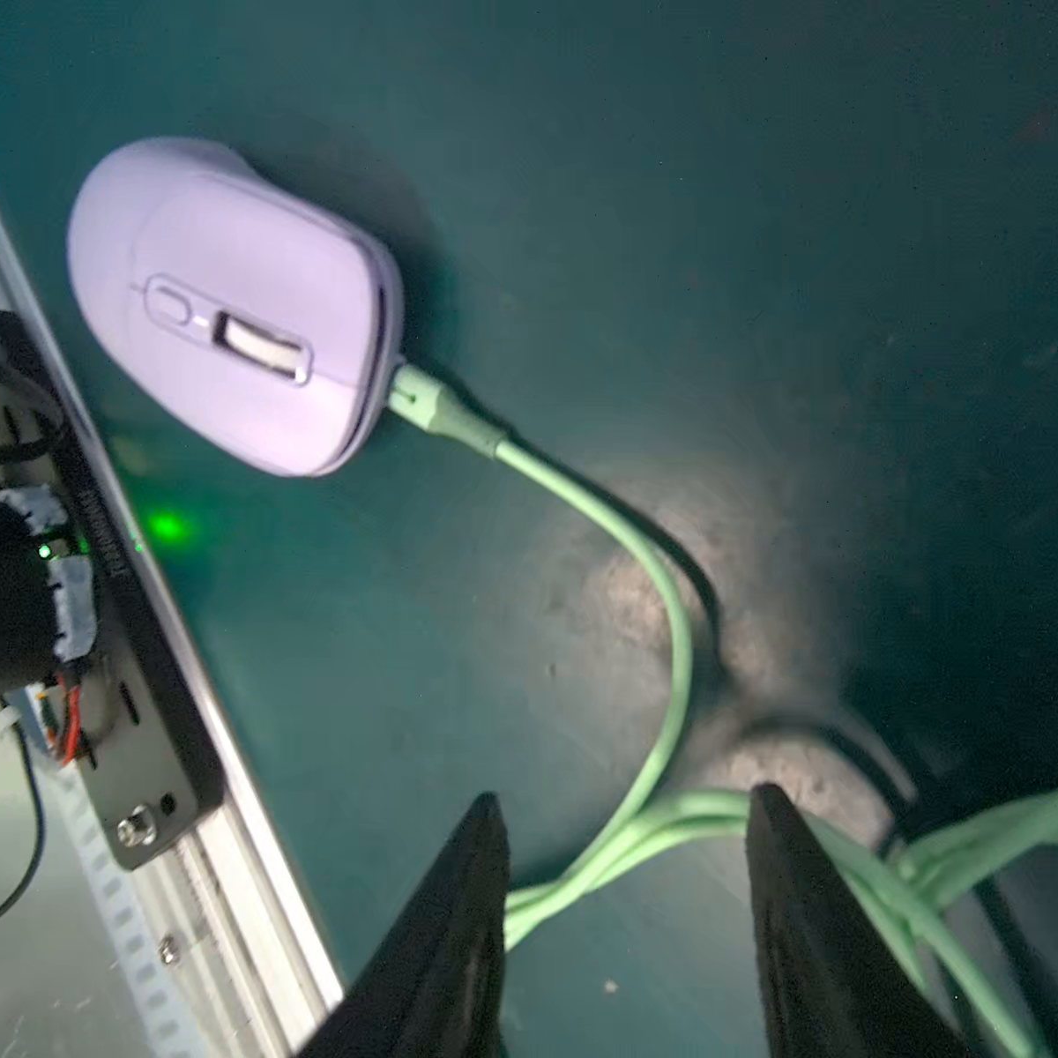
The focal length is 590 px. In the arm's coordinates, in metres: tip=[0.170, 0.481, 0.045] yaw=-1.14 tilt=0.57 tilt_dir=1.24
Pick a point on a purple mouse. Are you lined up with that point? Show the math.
Purple mouse: pixel (233, 310)
Spot straight below the gripper: (680, 748)
Error right in the picture ≈ -0.091 m
Error up in the picture ≈ 0.085 m
Picture right, in the arm's axes = (cos(yaw), sin(yaw)) = (cos(-1.14), sin(-1.14)) = (0.418, -0.909)
Picture up, in the arm's axes = (-sin(yaw), cos(yaw)) = (0.909, 0.418)
Move = error right * picture right + error up * picture up = -0.091 * (0.418, -0.909) + 0.085 * (0.909, 0.418) = (0.039, 0.118) m
Goal = tip + move = (0.170, 0.481) + (0.039, 0.118) = (0.209, 0.599) m
Distance to move = sqrt(0.039^2 + 0.118^2) = 0.124 m
Lined up (within 0.02 m)? 0.124 >= 0.02, so no
